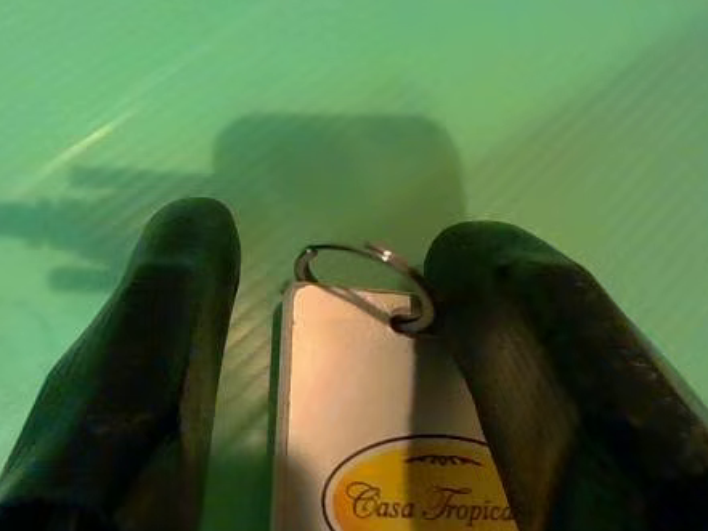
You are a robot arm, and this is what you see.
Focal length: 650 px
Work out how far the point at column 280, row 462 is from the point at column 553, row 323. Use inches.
1.9 inches

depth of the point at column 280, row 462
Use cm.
9.8 centimetres

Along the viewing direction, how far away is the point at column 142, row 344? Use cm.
6.4 centimetres

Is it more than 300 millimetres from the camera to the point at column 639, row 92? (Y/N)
N

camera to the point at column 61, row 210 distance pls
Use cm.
11.7 centimetres

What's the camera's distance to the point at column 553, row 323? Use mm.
72 millimetres

